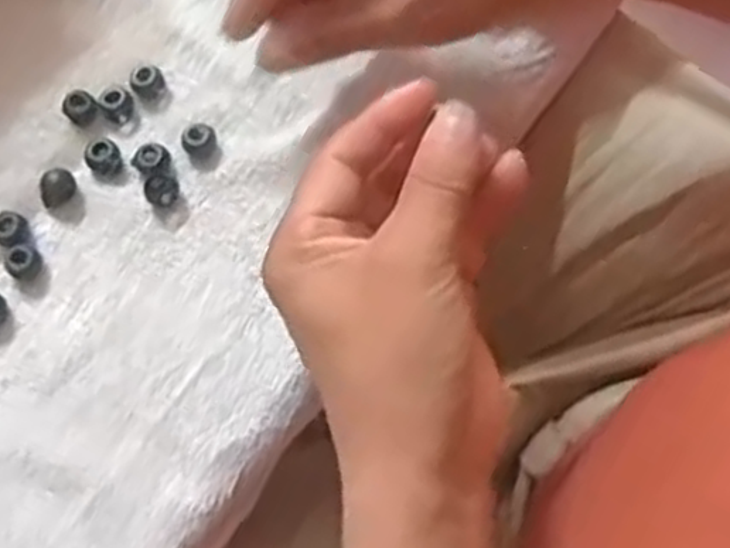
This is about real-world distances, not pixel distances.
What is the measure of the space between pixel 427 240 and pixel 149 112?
193 millimetres

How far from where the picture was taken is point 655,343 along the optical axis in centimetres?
44.5

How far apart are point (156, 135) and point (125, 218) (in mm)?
42

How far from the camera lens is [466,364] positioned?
29.8 centimetres

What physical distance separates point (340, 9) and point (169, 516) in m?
0.207

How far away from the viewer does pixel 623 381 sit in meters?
0.441

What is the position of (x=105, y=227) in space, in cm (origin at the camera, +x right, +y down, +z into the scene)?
(-11.6, -2.1, 42.2)

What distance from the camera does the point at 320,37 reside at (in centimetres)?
36.3

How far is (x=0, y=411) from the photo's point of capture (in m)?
0.396

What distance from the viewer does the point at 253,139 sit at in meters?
0.436

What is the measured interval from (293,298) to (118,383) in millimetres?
118

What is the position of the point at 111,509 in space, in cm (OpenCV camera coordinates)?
(-10.1, 9.3, 38.2)

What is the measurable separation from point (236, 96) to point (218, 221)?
0.203ft

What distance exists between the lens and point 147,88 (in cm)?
43.6

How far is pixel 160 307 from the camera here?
1.347 ft

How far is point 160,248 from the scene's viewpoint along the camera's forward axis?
0.419 metres

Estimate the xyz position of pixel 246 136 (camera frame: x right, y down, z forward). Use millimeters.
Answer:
(-55, -64, 437)
